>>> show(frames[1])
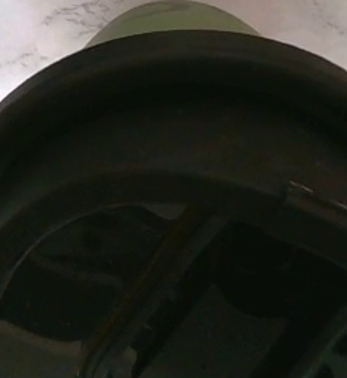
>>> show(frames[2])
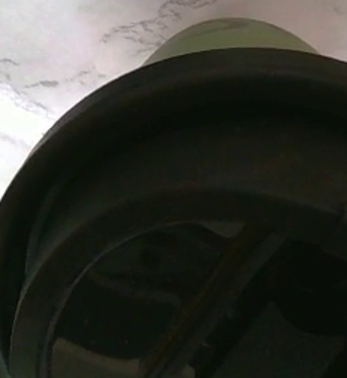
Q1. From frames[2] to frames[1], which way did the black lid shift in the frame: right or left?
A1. left

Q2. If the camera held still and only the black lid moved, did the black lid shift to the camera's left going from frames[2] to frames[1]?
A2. yes

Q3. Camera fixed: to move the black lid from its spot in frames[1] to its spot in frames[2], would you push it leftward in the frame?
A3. no

